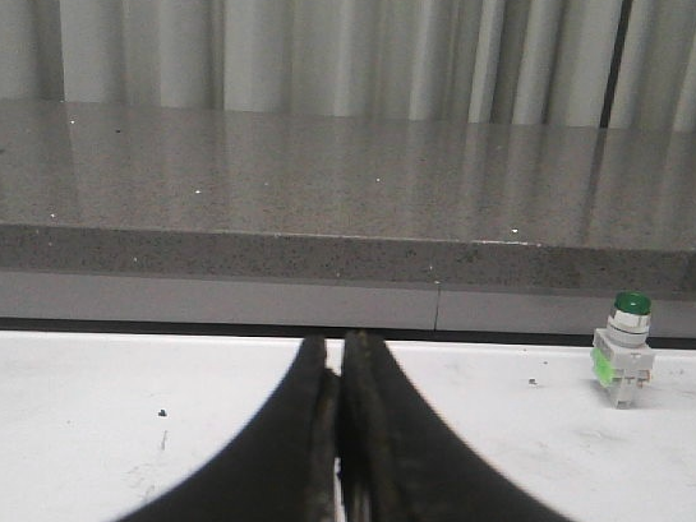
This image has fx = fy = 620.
- depth of the spot at pixel (313,87)
No need to be exact.
- 1.11m.
- Of the spot at pixel (660,419) and the spot at pixel (303,410), which one is farther from the camera?
- The spot at pixel (660,419).
- Does the gap between the lens and the spot at pixel (685,391) exceed 0.7m? Yes or no?
- No.
- From where this photo was taken, how far away is the spot at pixel (484,304)? No need to be exact.
- 0.55m.
- Find the distance between the spot at pixel (434,495) and the camera. No need to be exact.
- 0.07m.
- The spot at pixel (685,391) to the spot at pixel (660,419), how far? No need to be exact.
- 0.05m.
